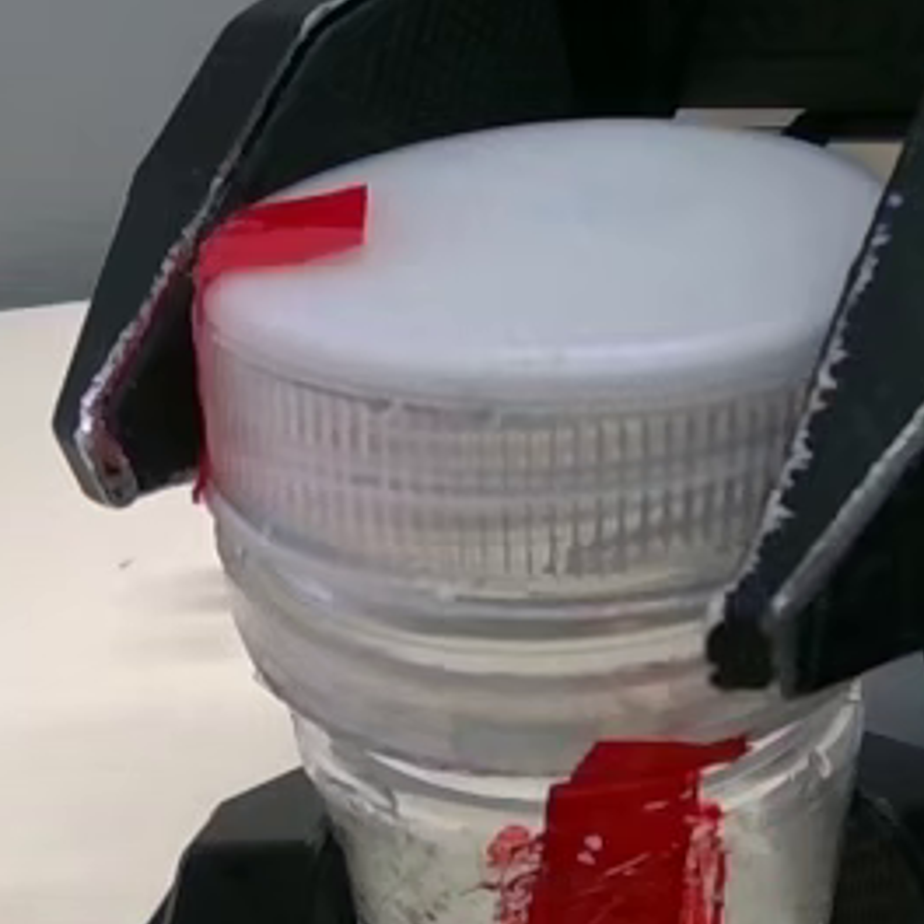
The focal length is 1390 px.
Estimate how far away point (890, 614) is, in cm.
6.0
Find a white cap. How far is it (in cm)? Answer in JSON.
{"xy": [533, 397], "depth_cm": 5.7}
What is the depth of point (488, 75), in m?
0.100
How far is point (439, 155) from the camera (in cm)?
7.6
